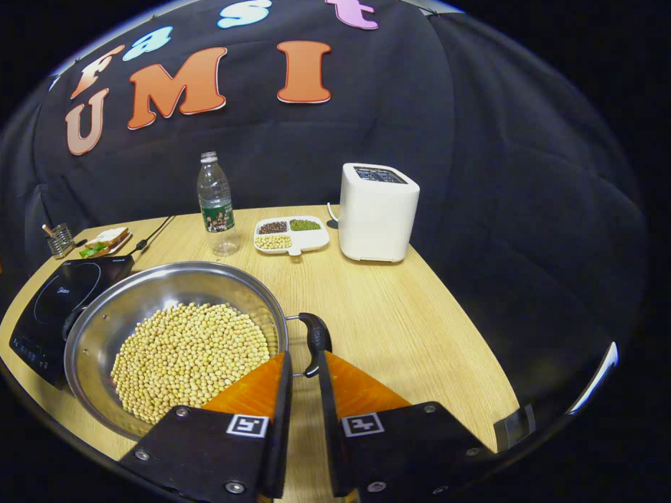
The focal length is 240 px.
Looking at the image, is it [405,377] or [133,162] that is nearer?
[405,377]

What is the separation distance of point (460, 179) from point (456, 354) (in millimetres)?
642

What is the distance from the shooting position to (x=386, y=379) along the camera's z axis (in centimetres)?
21.7

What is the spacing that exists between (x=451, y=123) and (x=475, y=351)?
2.521ft

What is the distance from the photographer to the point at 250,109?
1.718 ft

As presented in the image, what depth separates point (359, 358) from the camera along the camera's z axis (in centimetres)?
24.4

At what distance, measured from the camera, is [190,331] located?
221mm

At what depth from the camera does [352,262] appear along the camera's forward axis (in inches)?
16.85

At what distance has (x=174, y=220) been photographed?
22.26 inches

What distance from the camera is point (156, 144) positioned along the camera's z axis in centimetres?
48.7

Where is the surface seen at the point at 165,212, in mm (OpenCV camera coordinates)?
(-584, -163, 628)

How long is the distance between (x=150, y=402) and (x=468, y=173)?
3.026 ft

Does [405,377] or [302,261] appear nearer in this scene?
[405,377]

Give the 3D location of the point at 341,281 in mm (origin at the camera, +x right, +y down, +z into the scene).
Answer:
(11, 56, 375)

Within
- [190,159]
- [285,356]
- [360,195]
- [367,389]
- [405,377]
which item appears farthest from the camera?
[190,159]

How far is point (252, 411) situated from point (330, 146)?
740 millimetres

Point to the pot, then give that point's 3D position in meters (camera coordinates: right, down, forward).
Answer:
(128, 315), at (-0.266, 0.096, 0.198)

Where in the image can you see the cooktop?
[57,300]

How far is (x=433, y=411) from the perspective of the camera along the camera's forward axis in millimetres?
63

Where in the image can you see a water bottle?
(216, 200)

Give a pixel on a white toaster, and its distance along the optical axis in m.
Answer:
(378, 210), 0.361 m
